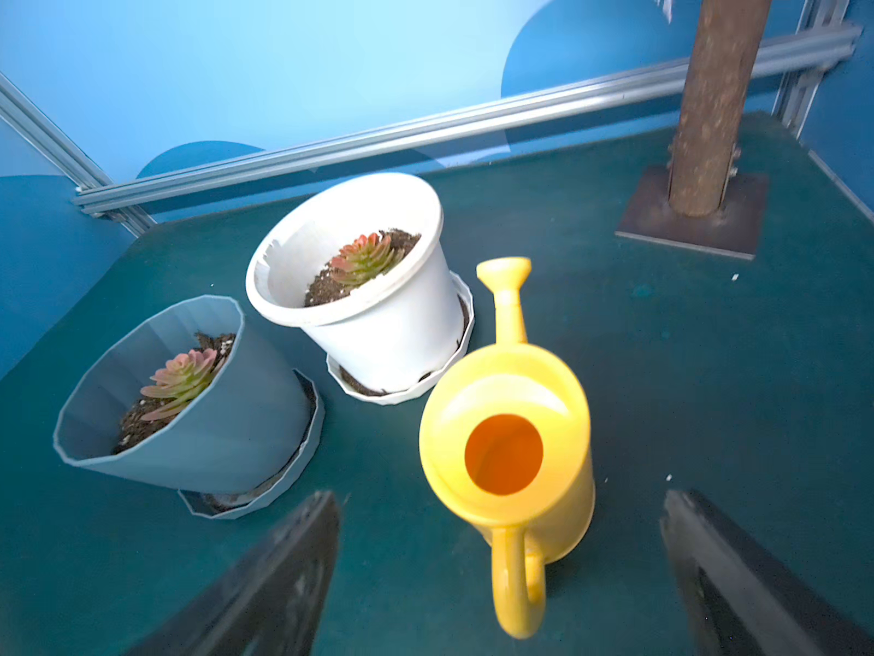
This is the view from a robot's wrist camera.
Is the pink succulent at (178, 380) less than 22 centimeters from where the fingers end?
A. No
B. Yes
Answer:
A
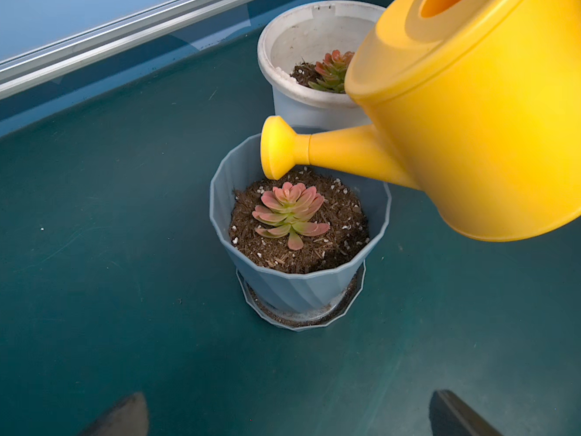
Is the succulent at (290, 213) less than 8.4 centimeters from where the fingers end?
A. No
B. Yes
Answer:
A
